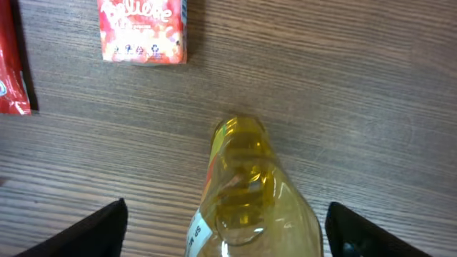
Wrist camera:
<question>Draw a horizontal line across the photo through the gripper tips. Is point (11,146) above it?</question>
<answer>Yes.</answer>
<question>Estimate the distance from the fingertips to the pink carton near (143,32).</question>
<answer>Measured at the fingertips, my distance to the pink carton near (143,32) is 4.8in.</answer>
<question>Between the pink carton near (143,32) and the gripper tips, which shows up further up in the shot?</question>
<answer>The pink carton near (143,32) is further up in the shot.</answer>
